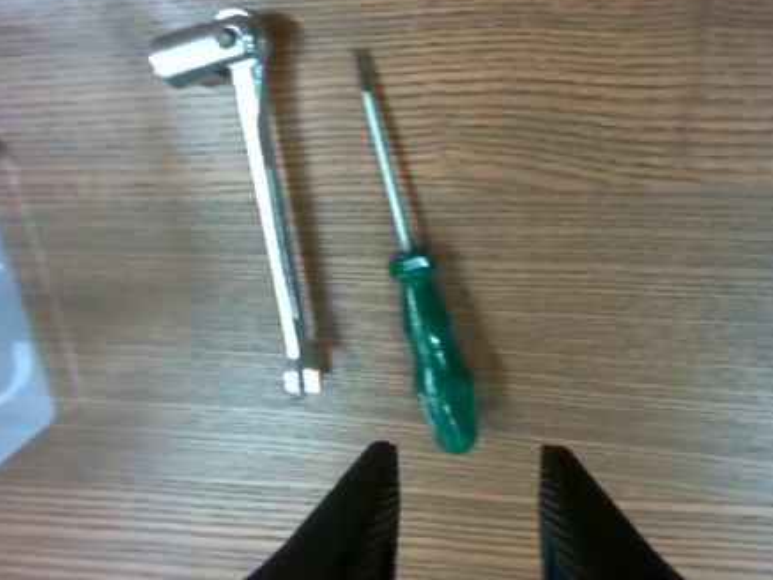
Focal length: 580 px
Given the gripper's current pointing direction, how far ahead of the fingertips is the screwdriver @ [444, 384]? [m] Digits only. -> 0.08
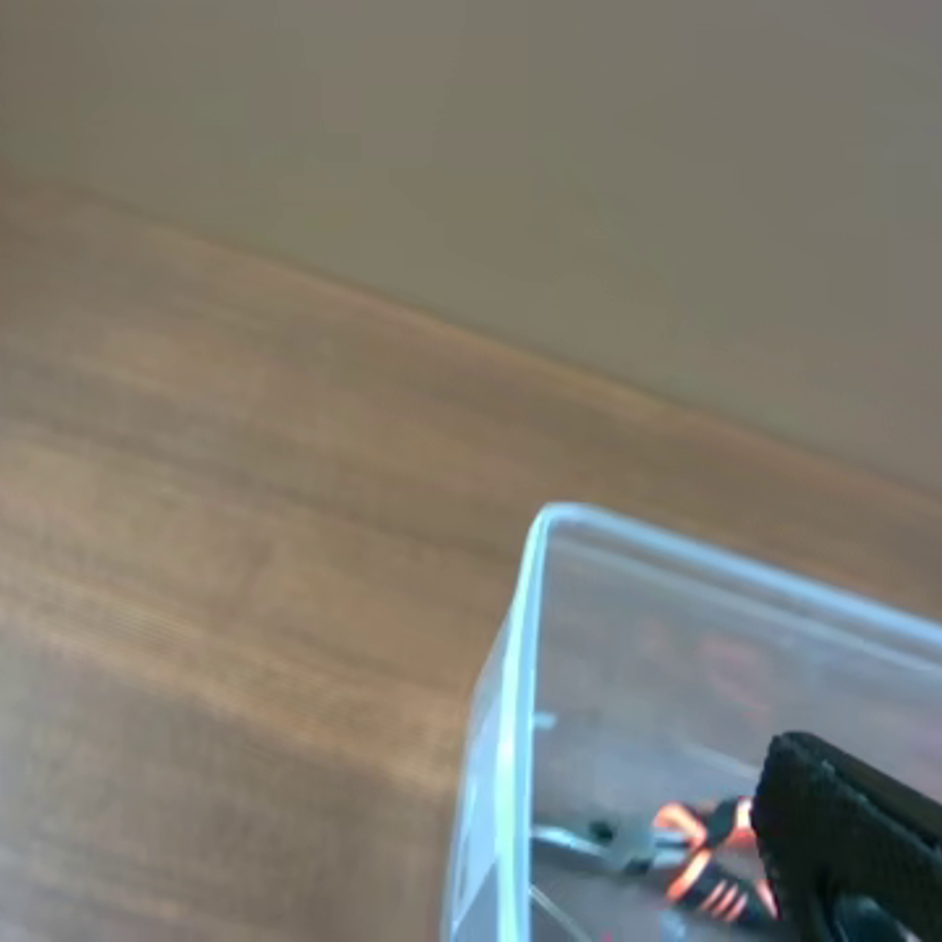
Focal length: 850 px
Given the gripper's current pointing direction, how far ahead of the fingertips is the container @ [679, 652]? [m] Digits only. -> 0.21
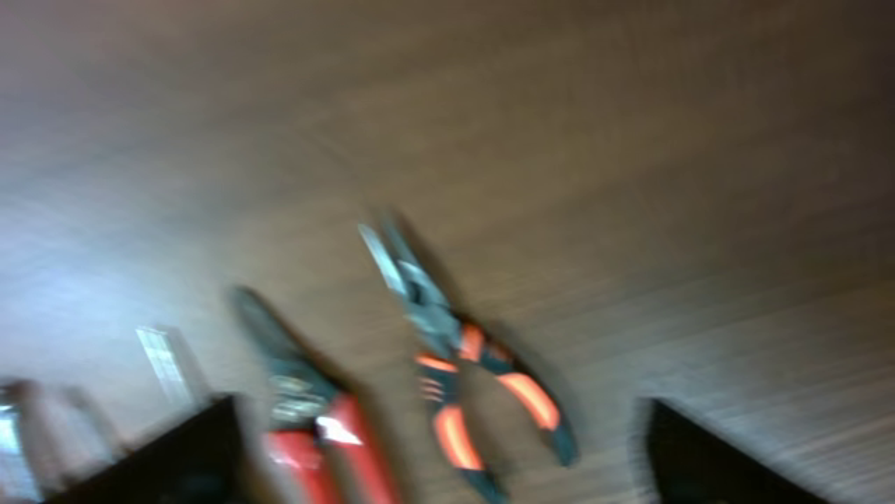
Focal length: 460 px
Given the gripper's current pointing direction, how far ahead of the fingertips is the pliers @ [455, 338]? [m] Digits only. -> 0.12
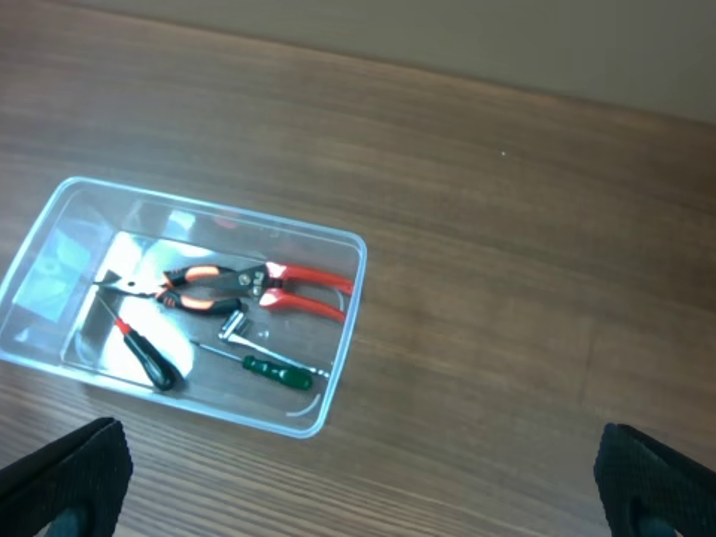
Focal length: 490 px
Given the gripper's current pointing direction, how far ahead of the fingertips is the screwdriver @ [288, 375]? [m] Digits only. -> 0.32
